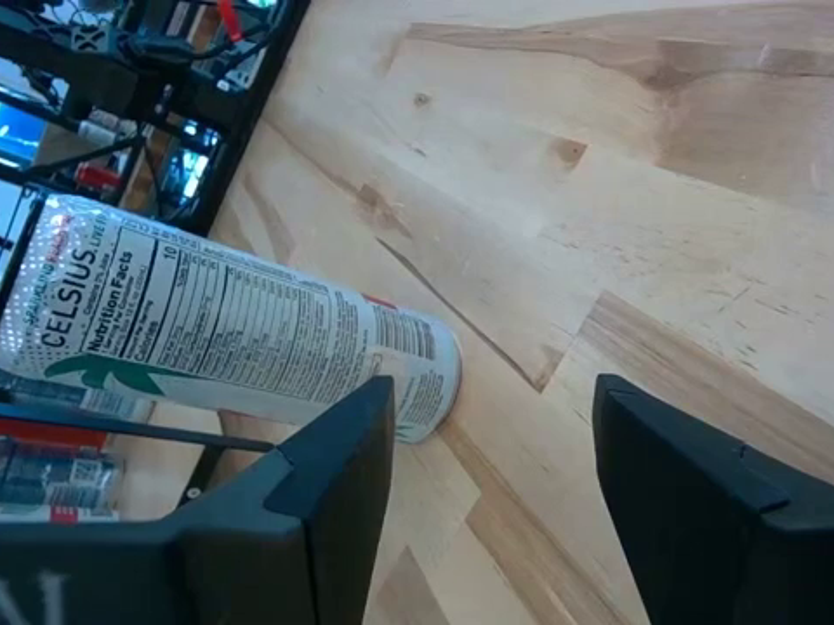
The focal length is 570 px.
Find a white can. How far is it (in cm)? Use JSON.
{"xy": [146, 313], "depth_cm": 16.5}
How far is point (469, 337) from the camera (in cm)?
24.8
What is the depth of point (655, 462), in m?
0.078
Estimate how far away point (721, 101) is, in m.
0.182
